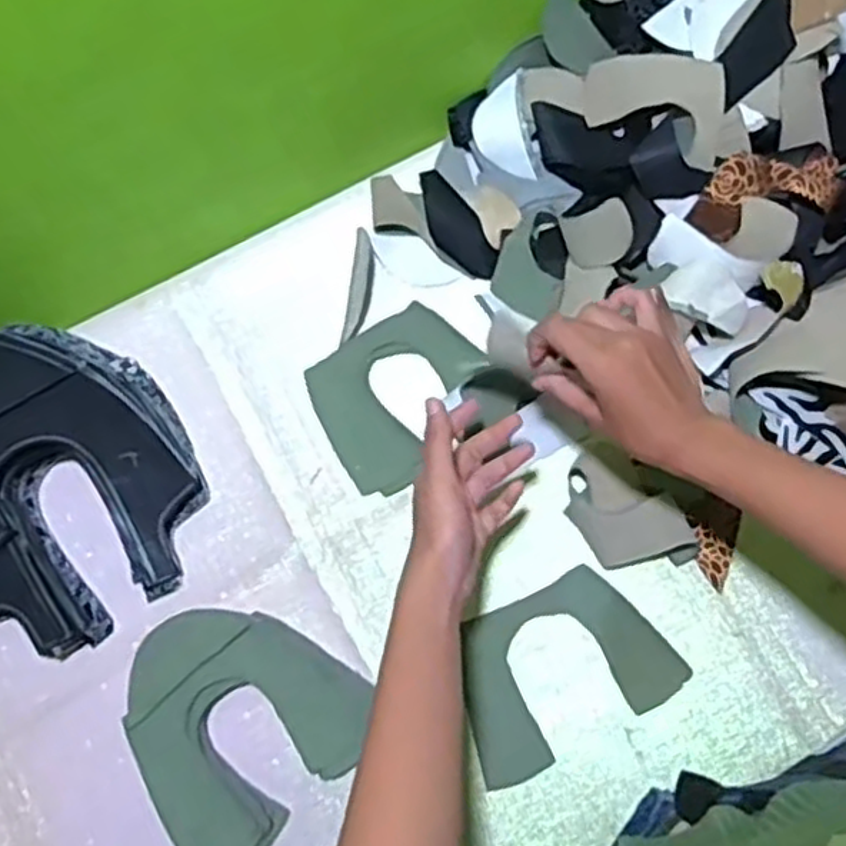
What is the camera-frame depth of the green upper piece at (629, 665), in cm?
66.3
